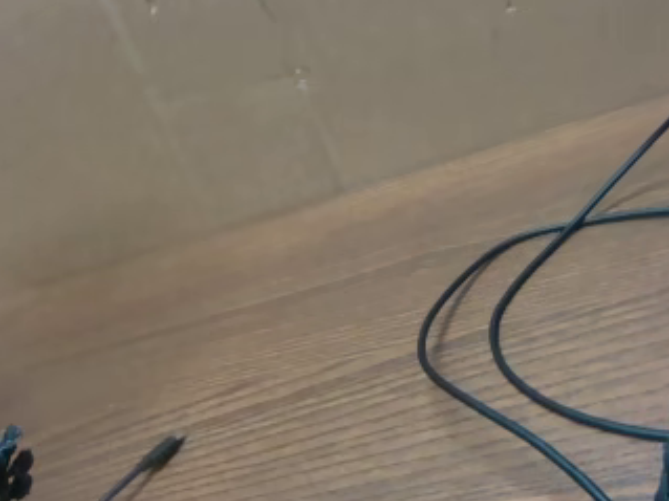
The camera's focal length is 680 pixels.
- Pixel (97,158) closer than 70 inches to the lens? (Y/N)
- Y
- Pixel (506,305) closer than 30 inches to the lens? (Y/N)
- Y
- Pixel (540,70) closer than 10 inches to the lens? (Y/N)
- N
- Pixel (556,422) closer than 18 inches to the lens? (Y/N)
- Y
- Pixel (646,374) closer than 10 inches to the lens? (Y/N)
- N
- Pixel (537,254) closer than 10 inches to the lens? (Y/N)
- N
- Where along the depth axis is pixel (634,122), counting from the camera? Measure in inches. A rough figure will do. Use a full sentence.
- From where the picture was taken, pixel (634,122) is about 22 inches away.
